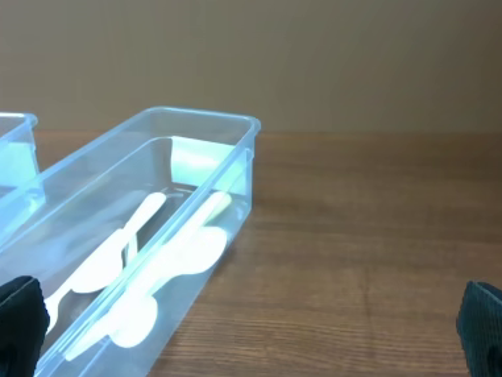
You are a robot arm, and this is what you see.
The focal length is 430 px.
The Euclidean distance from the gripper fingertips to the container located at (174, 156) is 0.384 m.
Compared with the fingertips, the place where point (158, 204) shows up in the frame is higher.
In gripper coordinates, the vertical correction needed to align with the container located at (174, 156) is 0.136 m down.
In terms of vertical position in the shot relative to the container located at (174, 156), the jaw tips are further down.
